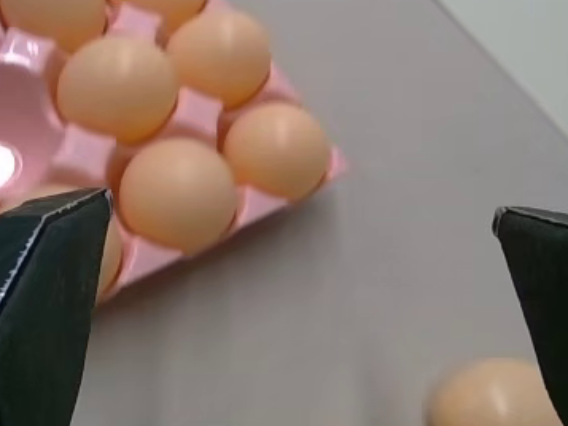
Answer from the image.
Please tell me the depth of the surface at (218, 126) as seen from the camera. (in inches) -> 9.0 inches
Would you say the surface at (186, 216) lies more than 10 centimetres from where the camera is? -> yes
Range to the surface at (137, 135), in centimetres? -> 20.8 centimetres
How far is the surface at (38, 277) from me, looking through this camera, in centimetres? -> 6.8 centimetres
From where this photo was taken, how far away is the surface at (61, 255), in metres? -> 0.076 metres
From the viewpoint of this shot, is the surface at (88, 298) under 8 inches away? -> yes
